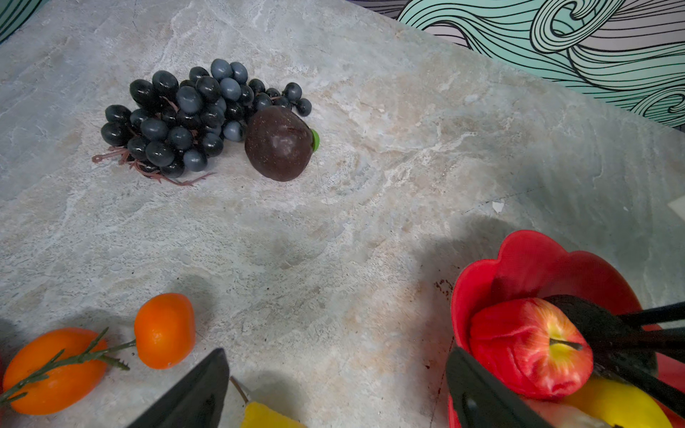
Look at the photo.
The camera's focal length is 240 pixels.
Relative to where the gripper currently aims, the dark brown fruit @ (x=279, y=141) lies 46 mm left and 53 mm up.
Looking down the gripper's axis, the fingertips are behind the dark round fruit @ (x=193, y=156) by 145 mm.
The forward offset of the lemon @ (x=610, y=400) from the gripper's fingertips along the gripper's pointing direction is 32 mm.
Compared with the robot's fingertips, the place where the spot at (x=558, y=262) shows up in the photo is higher.
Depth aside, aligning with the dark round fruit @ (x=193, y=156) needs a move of 119 mm left and 41 mm up.
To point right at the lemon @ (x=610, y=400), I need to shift 189 mm right and 89 mm down.
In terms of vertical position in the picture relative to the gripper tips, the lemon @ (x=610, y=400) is further down.
